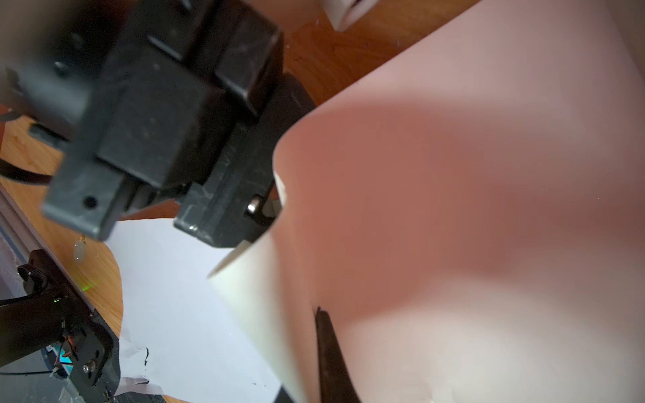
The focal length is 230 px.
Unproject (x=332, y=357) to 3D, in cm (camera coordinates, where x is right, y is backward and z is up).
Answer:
(0.5, -7.0, -4.6)

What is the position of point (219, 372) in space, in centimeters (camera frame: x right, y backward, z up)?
(-9.3, -21.9, -15.9)

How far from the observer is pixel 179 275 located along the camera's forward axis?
0.232 metres

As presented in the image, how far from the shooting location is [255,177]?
0.091 m

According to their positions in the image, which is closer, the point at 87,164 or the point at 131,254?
the point at 87,164

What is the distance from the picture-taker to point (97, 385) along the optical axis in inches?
11.13

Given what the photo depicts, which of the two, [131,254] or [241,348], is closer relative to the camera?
[241,348]

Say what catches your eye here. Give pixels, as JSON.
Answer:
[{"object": "lifted page", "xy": [454, 210]}]

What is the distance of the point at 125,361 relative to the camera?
26.9 cm

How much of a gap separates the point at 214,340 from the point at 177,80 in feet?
0.771

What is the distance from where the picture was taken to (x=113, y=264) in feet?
0.880

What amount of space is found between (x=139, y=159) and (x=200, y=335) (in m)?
0.230

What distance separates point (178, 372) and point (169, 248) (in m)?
0.123

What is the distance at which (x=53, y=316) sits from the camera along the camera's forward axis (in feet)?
0.971

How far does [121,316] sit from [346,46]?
36.0cm

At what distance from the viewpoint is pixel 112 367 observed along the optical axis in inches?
10.97

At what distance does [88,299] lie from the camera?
28.8 cm

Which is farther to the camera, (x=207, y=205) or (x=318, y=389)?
(x=207, y=205)
